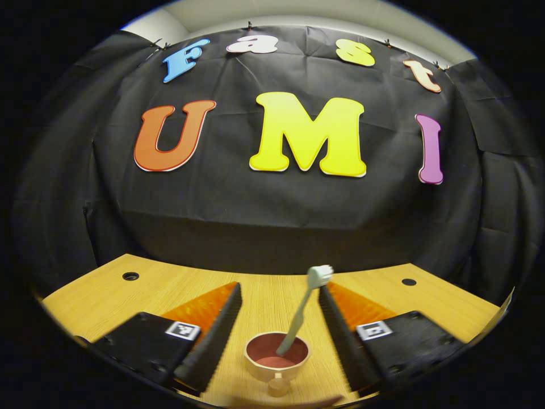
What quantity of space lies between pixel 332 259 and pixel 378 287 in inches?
6.57

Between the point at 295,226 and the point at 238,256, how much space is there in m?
0.188

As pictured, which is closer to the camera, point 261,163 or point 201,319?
point 201,319

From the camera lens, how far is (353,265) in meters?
0.490

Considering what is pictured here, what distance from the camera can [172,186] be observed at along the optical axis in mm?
487

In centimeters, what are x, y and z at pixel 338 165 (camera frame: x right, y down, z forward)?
(18.3, -12.8, 47.7)

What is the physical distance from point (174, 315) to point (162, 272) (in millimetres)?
455

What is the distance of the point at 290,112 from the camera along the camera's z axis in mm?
484

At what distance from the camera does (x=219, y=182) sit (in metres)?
0.491

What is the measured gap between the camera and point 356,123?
0.475 metres

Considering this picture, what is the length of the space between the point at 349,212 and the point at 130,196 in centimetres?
70.1

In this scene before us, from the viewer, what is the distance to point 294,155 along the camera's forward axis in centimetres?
48.5

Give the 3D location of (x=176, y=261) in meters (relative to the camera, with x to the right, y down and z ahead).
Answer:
(-0.307, 0.202, 0.494)

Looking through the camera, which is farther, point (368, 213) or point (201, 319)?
point (368, 213)

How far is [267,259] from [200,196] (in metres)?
0.274

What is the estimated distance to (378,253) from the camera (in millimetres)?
485

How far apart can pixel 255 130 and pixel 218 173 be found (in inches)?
6.97

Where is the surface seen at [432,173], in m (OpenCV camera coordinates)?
(0.563, -0.130, 0.446)

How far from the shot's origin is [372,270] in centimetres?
48.0

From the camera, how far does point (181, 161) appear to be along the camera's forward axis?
49.3 cm
